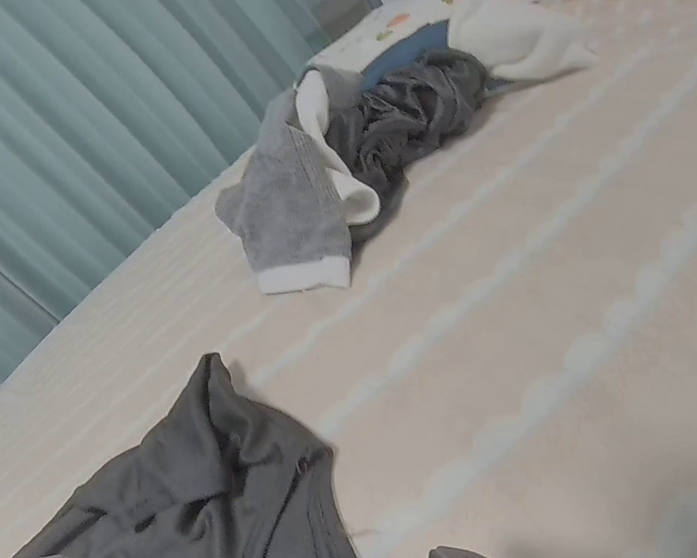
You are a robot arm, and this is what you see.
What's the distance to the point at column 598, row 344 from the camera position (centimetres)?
17.2 cm

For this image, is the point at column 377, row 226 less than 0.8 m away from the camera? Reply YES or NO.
YES

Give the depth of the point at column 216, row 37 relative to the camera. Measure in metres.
1.337 m

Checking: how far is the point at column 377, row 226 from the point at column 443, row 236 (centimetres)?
6.8 cm

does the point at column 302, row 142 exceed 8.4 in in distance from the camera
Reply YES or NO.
YES

